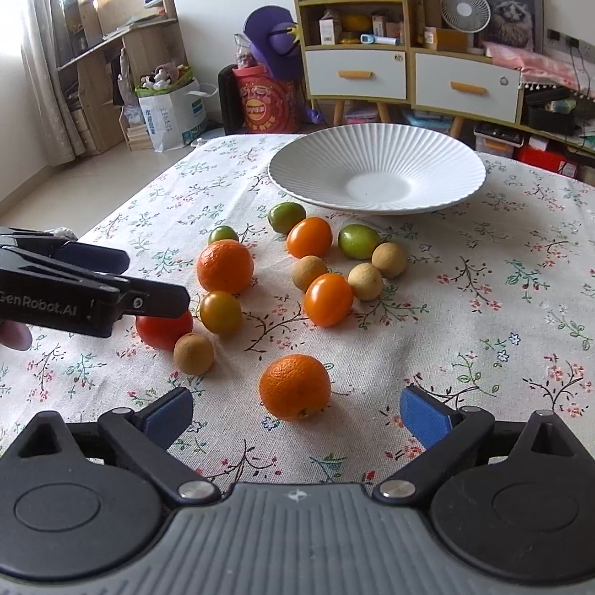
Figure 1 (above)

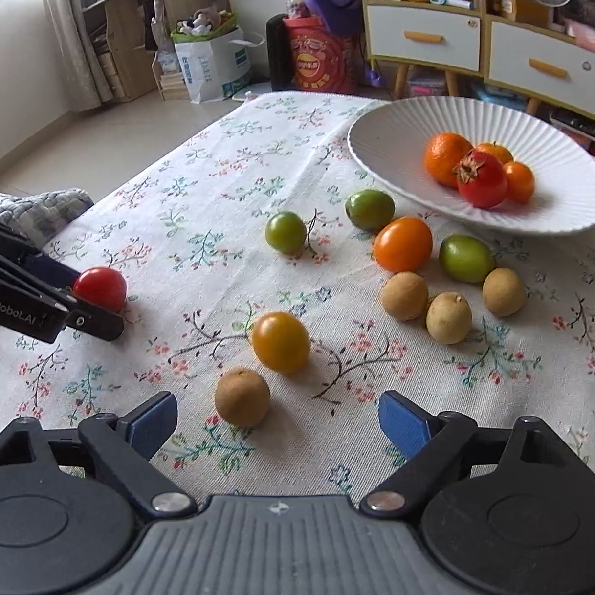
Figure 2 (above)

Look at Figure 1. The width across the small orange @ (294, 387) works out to 3.6 cm.
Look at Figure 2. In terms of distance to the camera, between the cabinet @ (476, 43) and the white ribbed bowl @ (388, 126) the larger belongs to the cabinet.
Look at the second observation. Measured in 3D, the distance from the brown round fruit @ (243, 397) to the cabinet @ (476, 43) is 114.6 cm.
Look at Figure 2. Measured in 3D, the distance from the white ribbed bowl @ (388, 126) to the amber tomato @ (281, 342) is 21.9 cm.
